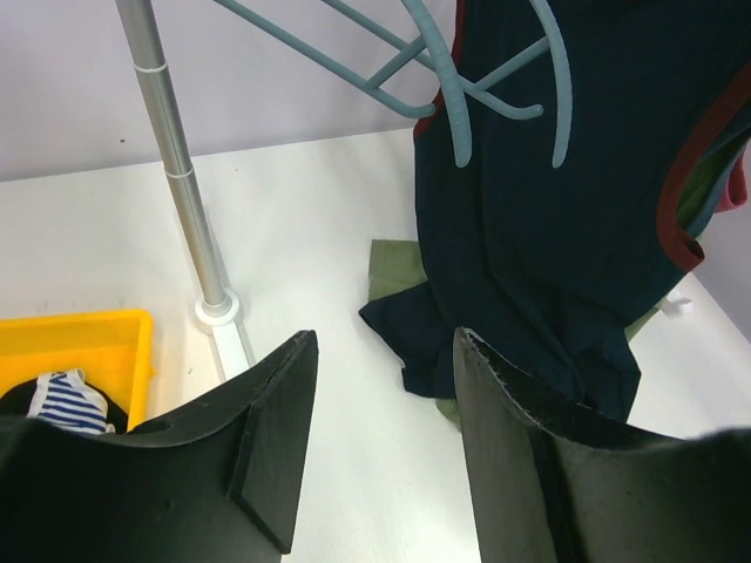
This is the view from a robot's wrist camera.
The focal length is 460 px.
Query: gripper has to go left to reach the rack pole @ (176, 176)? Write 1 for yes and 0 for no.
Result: 1
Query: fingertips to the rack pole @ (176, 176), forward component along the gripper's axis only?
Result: 0.234 metres
